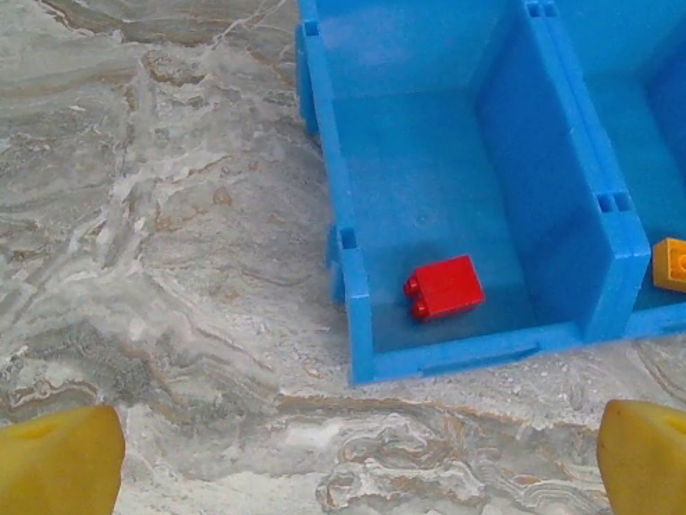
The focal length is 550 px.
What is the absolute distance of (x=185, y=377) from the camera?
360mm

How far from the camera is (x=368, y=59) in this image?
1.269 ft

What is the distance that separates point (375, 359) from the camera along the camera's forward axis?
0.314 metres

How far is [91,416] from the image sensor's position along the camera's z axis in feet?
0.285

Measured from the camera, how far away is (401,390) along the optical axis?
365mm

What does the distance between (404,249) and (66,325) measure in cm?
23.5

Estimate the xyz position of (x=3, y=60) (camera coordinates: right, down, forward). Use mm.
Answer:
(-272, -158, 429)

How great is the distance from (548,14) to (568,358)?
0.755 feet

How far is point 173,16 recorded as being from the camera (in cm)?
45.3

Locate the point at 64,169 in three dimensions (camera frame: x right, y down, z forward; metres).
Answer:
(-0.206, -0.066, 0.402)

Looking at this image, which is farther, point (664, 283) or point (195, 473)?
point (664, 283)

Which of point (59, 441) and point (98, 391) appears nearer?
point (59, 441)

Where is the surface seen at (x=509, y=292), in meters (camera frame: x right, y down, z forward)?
(0.119, 0.025, 0.387)

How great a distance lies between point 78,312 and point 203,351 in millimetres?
89

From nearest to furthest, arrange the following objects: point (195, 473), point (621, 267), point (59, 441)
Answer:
1. point (59, 441)
2. point (621, 267)
3. point (195, 473)

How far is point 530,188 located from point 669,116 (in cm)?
16.6

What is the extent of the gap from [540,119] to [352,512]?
0.271 meters

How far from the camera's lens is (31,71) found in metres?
0.427

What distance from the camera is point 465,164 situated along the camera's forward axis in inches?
16.47

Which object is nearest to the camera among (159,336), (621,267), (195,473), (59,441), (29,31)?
(59,441)

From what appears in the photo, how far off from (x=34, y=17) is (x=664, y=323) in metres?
0.528

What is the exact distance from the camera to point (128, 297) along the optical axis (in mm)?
374

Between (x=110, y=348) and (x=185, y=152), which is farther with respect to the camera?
(x=185, y=152)
